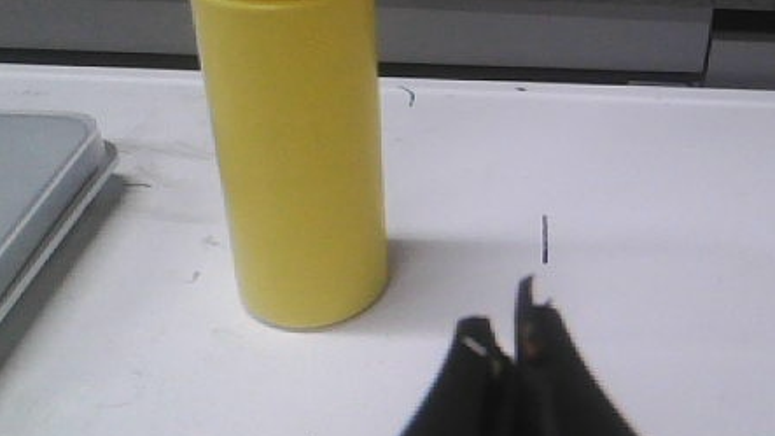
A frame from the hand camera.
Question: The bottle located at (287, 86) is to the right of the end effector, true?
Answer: No

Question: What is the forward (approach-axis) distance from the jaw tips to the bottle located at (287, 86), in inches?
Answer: About 7.1 inches.

